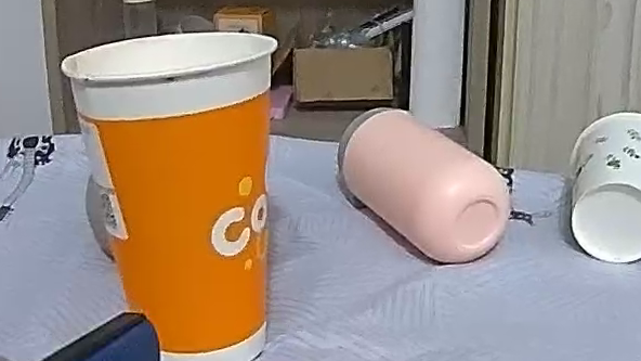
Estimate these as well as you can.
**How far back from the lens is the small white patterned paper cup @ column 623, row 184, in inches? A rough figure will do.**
17 inches or so.

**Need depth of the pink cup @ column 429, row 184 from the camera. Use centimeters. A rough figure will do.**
Maybe 43 centimeters.

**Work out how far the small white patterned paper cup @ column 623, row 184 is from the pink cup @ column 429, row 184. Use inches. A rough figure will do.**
The distance is about 4 inches.

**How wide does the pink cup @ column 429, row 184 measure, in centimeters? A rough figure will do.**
Looks like 6 centimeters.

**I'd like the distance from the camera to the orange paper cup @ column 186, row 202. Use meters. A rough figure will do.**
About 0.30 meters.

